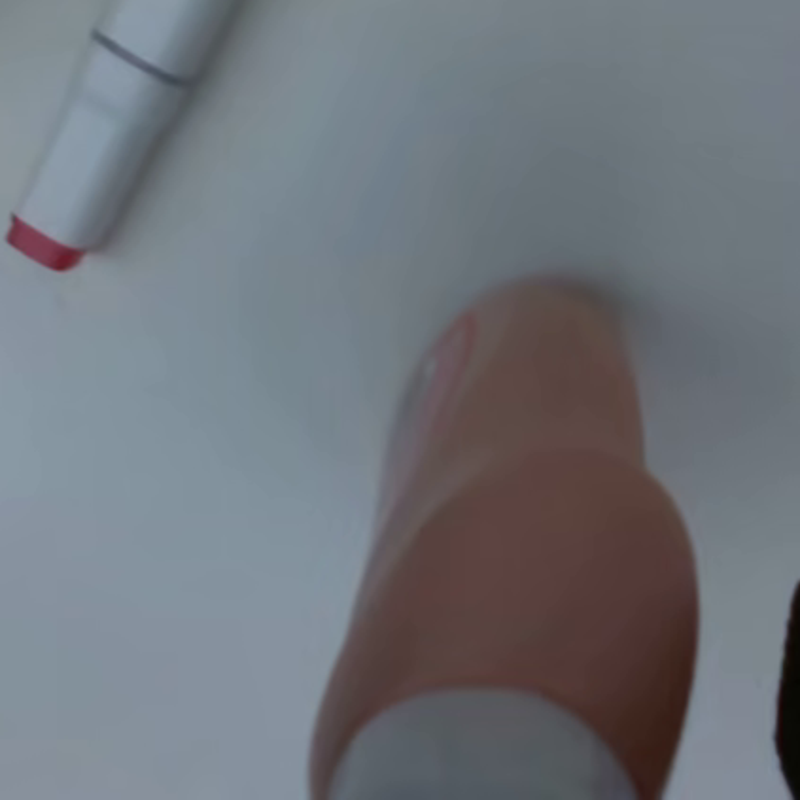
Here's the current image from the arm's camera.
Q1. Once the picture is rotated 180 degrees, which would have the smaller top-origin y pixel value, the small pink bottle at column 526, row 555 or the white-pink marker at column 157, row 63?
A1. the small pink bottle

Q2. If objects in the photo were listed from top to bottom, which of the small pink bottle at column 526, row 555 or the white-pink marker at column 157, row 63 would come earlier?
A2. the white-pink marker

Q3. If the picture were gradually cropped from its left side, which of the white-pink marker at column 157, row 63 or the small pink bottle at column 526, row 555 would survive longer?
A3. the small pink bottle

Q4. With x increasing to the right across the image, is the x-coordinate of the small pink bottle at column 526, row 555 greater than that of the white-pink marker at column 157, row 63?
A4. yes

